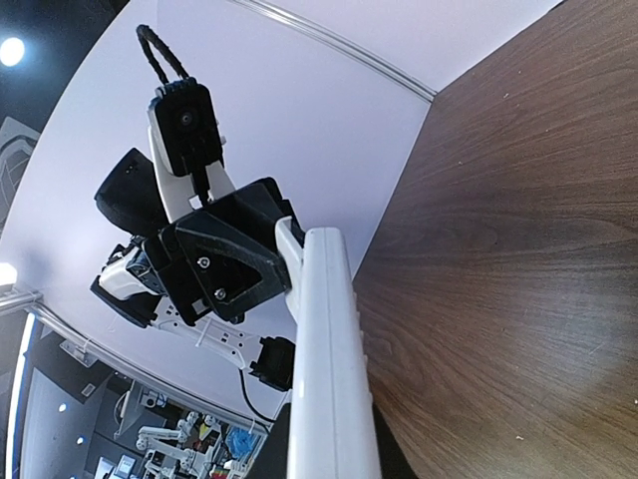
The depth of point [571, 114] is 11.7 inches.
A straight line from point [123, 92] to point [486, 263] would be 35.6 inches long.
The range from the camera to point [540, 292] is 10.1 inches.
Subtracting the depth of point [486, 263] from that of point [310, 213] gives 18.2 inches.
The distance between the camera and point [246, 146] comes out to 31.2 inches.
